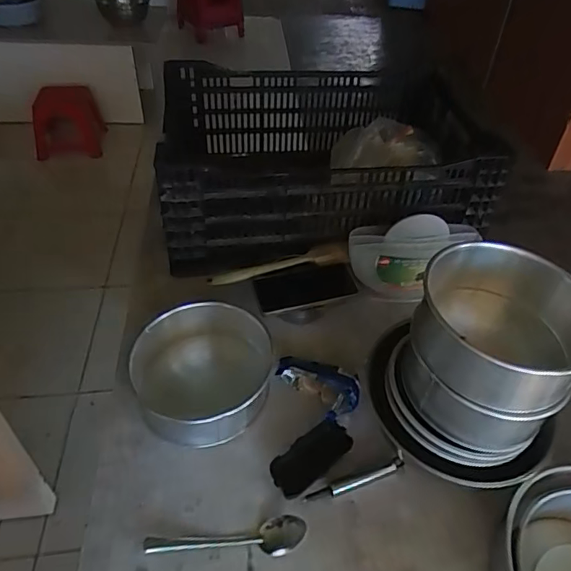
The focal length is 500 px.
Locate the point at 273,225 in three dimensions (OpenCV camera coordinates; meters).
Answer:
(-0.018, -0.103, 0.833)

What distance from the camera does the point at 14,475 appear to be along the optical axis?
1.18 m

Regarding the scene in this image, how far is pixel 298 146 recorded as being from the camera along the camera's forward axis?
1170 millimetres

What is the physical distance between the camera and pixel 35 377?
1538 mm

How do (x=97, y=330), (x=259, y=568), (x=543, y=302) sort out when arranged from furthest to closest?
1. (x=97, y=330)
2. (x=259, y=568)
3. (x=543, y=302)

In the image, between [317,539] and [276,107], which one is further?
[276,107]

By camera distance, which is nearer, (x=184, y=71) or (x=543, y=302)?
(x=543, y=302)

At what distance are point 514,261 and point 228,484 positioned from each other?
1.472 ft

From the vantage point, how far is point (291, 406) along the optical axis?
0.73m

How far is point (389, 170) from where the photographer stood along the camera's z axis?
81.5 centimetres

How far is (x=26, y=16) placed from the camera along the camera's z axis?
2313 millimetres

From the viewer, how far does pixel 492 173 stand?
2.759 feet

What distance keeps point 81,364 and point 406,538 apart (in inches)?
47.43

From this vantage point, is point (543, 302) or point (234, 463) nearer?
point (543, 302)

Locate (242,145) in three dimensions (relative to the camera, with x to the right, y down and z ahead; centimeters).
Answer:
(-10.0, -33.0, 115.4)

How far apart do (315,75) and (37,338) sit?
115.4cm

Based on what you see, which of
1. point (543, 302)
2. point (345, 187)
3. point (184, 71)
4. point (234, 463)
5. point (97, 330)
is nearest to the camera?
point (543, 302)

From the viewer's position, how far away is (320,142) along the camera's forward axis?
1.17m

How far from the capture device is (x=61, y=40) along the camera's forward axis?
237.6cm

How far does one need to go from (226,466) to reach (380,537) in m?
0.21

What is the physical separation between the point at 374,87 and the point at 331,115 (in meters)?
0.11

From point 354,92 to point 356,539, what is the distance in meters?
0.85

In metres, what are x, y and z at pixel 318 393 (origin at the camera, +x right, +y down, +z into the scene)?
(0.049, 0.148, 0.736)
